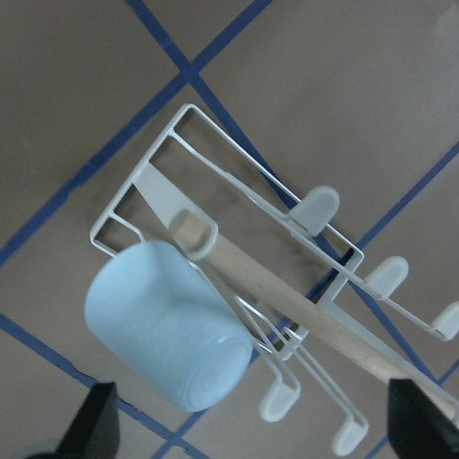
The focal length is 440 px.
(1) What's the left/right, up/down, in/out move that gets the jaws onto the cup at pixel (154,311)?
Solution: left: 4.4 cm, up: 0.9 cm and forward: 6.5 cm
